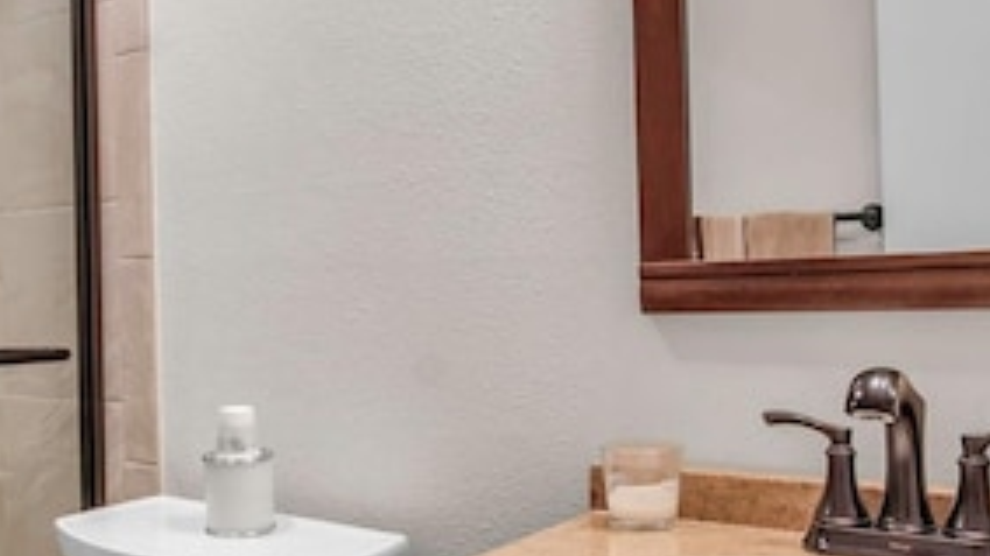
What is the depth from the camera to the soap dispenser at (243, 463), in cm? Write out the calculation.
Edges: (235, 403), (241, 538)
Physical size across the line of sight ≈ 16.9 cm
Apparent size = √((241 − 235)² + (538 − 403)²) = 135 px
Focal length ≈ 1050 px
Depth = focal length × physical size ÷ apparent size = 1050 × 16.9 ÷ 135 = 131.4 cm
